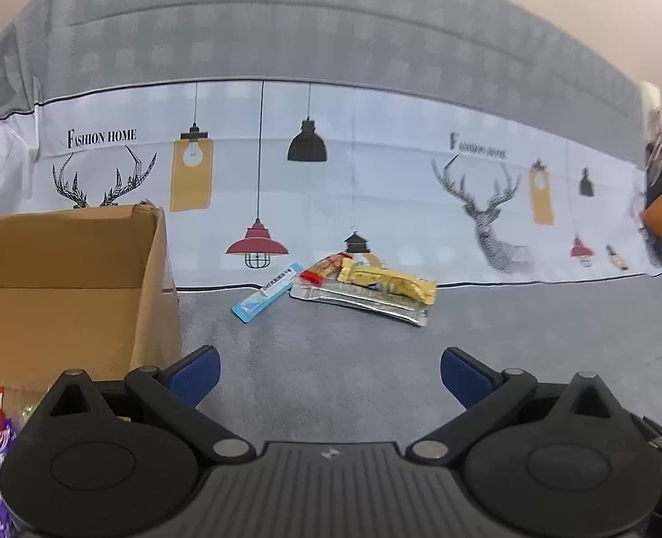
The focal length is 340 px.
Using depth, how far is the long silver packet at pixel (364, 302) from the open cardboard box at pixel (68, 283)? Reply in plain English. The open cardboard box at pixel (68, 283) lies at a distance from the long silver packet at pixel (364, 302) of about 35.1 cm.
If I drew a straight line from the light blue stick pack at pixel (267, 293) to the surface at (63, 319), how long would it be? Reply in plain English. The real-world distance between the light blue stick pack at pixel (267, 293) and the surface at (63, 319) is approximately 24.0 cm.
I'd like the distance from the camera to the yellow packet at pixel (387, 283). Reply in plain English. From where the picture was taken, the yellow packet at pixel (387, 283) is about 41.1 cm away.
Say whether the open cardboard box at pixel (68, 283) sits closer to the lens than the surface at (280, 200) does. Yep.
